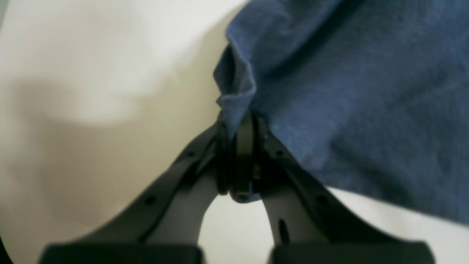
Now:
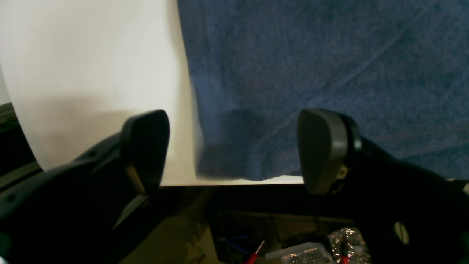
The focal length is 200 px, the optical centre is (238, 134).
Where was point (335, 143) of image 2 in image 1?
moved
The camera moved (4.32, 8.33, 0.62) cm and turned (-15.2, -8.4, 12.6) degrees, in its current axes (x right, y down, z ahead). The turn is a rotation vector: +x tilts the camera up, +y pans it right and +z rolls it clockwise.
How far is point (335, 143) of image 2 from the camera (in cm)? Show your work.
Same point in image 1: it moved, so can't triangulate
Depth ≈ 6.9 cm
